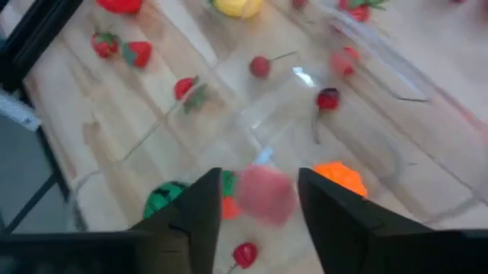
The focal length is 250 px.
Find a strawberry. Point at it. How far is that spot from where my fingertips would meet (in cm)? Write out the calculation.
Where the fingertips would meet: at (266, 178), depth ≈ 10.9 cm
Strawberry: at (138, 49), depth ≈ 32.1 cm
Ahead = object depth - fingertip depth = 32.1 - 10.9 = 21.2 cm
Right of the fingertips ≈ -14.6 cm
Down from the fingertips ≈ -13.2 cm
Distance = √(ahead² + right² + down²) = √(21.2² + (-14.6)² + (-13.2)²) = 28.9 cm
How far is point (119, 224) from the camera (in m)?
0.318
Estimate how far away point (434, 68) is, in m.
0.211
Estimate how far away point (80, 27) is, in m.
0.406
